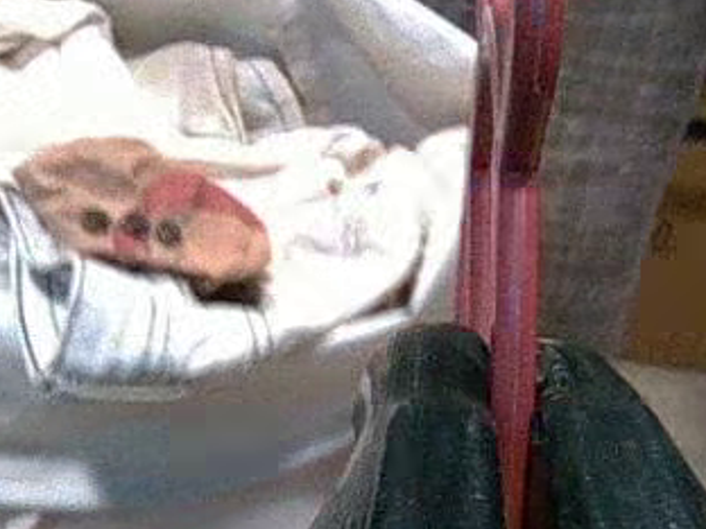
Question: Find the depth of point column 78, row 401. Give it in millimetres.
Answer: 361 millimetres

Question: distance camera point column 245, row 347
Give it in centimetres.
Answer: 32.3 centimetres

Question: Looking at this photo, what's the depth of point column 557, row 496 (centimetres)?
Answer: 6.9 centimetres

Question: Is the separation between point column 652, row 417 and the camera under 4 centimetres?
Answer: no

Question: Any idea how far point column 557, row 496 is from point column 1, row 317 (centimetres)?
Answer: 31.3 centimetres

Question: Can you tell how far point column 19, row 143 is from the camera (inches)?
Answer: 16.4 inches

